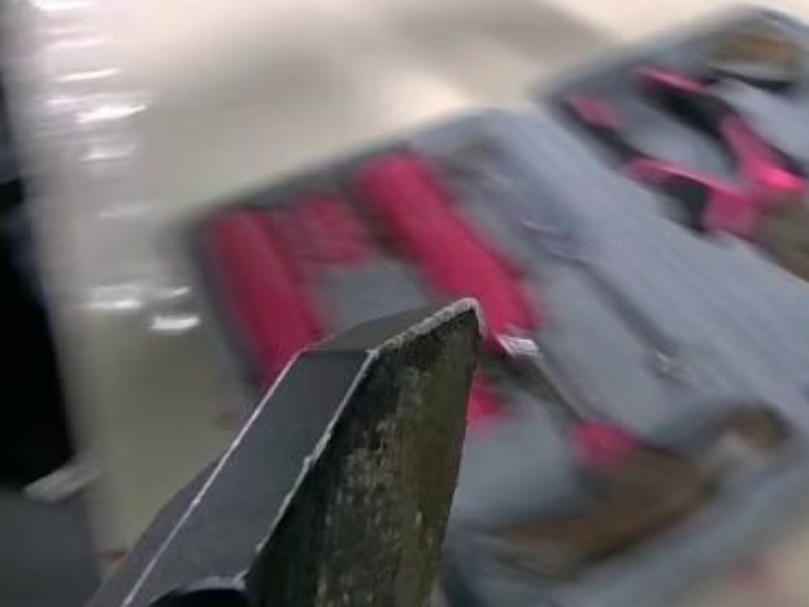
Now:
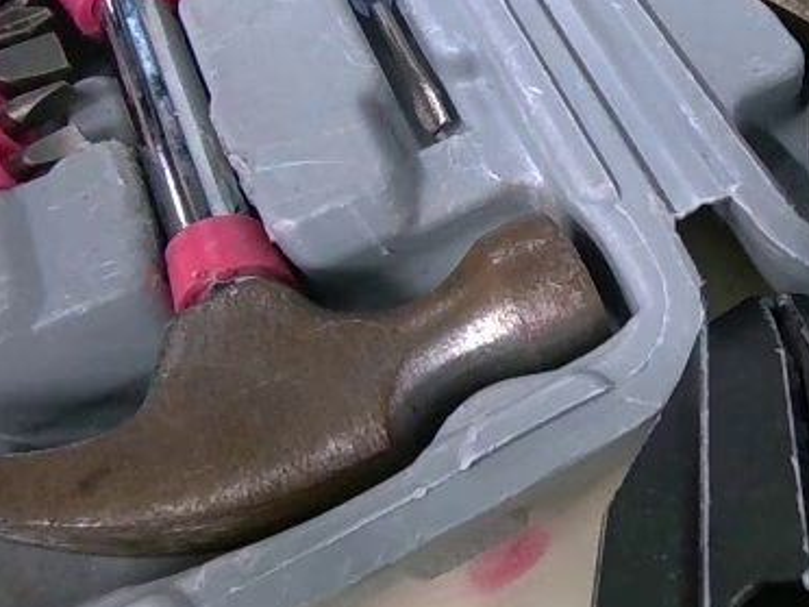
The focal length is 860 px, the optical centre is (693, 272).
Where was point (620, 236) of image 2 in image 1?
[788, 403]
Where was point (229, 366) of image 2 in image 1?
[632, 478]
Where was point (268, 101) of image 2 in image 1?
[609, 371]
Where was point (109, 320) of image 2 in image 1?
[564, 472]
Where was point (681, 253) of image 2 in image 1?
out of view
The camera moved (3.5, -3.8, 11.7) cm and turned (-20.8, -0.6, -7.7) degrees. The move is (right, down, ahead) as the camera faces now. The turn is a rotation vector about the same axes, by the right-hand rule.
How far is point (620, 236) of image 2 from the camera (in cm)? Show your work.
Same point in image 1: (788, 403)
Lens distortion: small
Without the rotation = (788, 403) rotated by (20.8, 0.6, 7.7) degrees = (801, 100)
Disparity in x = 801 − 620 = 181 px
Pixels from centre = 801 − 693 = 108 px
Depth = (focal length × move right − pixels from centre × move ahead) ÷ disparity = (860 × 3.5 − 108 × 11.7) ÷ 181 = (3010 − 1263.6) ÷ 181 = 1746.4 ÷ 181 = 9.6 cm
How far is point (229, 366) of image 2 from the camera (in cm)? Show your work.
Same point in image 1: (632, 478)
Lens distortion: small
Without the rotation = (632, 478) rotated by (20.8, 0.6, 7.7) degrees = (637, 153)
Disparity in x = 637 − 229 = 408 px
Pixels from centre = 637 − 693 = -56 px
Depth = (focal length × move right − pixels from centre × move ahead) ÷ disparity = (860 × 3.5 − (-56) × 11.7) ÷ 408 = (3010 − (-655.2)) ÷ 408 = 3665.2 ÷ 408 = 9.0 cm
